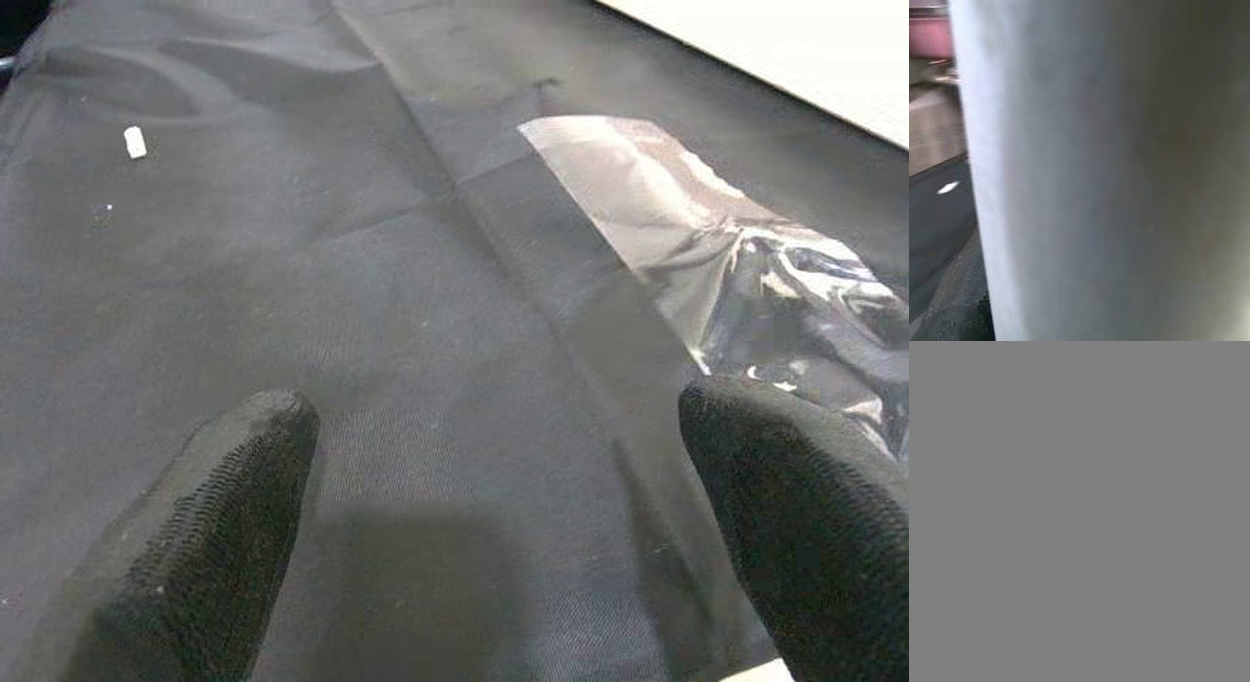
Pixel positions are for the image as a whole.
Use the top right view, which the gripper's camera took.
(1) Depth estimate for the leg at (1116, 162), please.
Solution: 4.4 cm
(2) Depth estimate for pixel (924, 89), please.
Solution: 75.9 cm
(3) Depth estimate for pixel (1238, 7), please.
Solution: 3.6 cm
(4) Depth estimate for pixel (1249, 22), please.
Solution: 3.7 cm
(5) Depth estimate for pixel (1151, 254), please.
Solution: 5.0 cm
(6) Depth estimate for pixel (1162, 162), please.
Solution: 4.4 cm
